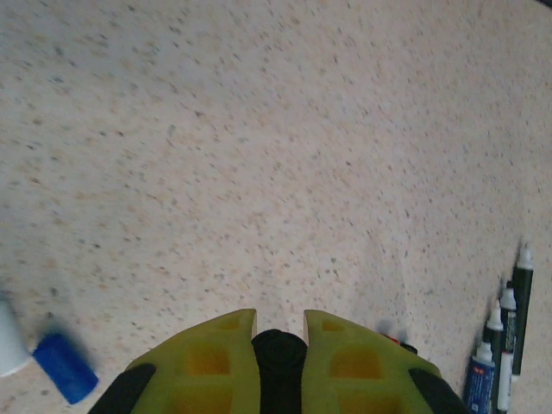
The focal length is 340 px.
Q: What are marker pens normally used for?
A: They are used for writing or drawing on surfaces.
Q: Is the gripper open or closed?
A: Nearly closed, with a narrow gap.
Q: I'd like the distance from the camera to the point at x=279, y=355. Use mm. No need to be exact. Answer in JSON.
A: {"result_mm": 81}
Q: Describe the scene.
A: A pale speckled surface fills most of the view, with yellow gripper fingers at the bottom edge. A group of marker-like pens and a small blue tube lie at the lower right. A blue cylindrical object and part of a white object are at the lower left.
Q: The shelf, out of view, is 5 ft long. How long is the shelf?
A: 5 ft
